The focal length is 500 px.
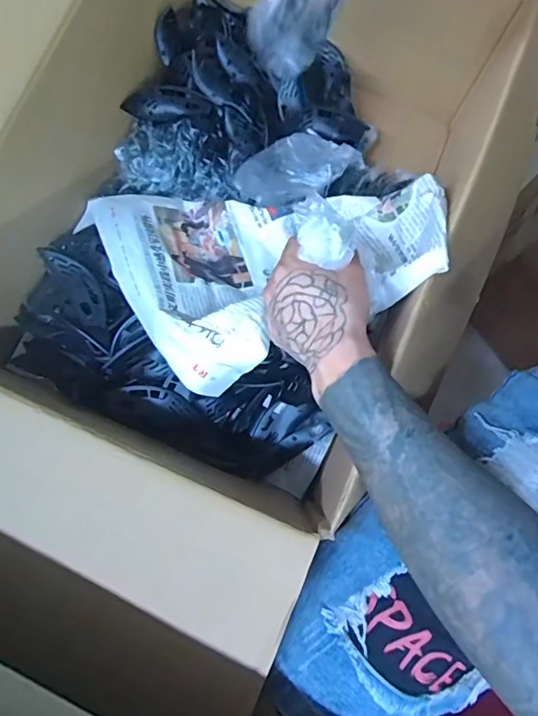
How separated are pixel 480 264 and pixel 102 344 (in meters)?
0.387

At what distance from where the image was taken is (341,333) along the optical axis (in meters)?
0.352

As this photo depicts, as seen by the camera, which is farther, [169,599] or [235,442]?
[235,442]

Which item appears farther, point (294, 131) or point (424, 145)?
point (424, 145)

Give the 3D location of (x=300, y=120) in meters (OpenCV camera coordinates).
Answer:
(0.036, -0.274, 0.571)

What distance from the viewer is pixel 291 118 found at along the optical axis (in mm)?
571

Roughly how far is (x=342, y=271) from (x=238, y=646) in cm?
27.5

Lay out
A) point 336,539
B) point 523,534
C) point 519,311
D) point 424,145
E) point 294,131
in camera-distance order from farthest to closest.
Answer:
point 519,311 → point 424,145 → point 294,131 → point 336,539 → point 523,534

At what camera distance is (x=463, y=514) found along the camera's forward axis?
27.6 centimetres

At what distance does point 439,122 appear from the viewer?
611mm

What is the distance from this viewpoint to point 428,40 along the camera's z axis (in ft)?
1.698

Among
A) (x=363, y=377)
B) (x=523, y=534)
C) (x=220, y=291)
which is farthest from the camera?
(x=220, y=291)

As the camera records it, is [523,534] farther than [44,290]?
No

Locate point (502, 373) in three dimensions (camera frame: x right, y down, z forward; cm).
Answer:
(46.2, 3.1, 97.9)

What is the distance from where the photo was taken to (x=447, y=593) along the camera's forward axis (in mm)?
270

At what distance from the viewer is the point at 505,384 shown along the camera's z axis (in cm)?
41.9

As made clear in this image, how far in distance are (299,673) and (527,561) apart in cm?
17.4

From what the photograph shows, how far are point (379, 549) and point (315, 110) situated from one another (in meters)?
0.473

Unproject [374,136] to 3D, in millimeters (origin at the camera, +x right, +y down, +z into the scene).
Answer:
(125, -265, 592)

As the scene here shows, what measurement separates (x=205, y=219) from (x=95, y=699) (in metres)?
0.427

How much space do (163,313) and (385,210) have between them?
0.226m

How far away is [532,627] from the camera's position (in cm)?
24.2

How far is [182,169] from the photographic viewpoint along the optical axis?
580 mm
